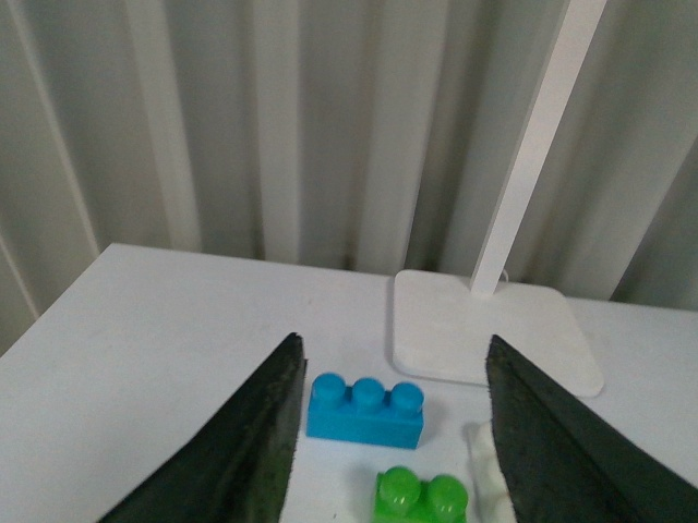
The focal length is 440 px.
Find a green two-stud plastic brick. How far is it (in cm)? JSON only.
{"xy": [406, 500], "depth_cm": 28.5}
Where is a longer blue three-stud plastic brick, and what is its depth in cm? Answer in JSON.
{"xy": [362, 413], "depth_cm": 35.3}
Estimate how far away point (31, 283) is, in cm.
75.6
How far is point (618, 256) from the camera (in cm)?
57.5
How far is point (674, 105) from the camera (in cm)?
48.1
